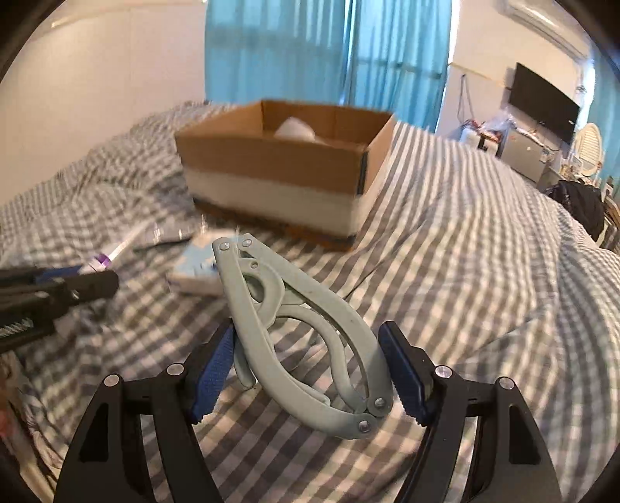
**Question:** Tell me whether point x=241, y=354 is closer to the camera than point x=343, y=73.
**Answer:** yes

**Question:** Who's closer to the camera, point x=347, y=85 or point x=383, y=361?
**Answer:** point x=383, y=361

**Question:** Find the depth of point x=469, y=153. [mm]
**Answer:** 395

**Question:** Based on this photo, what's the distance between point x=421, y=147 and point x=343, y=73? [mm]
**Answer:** 1914

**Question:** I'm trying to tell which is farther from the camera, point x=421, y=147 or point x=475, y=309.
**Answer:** point x=421, y=147

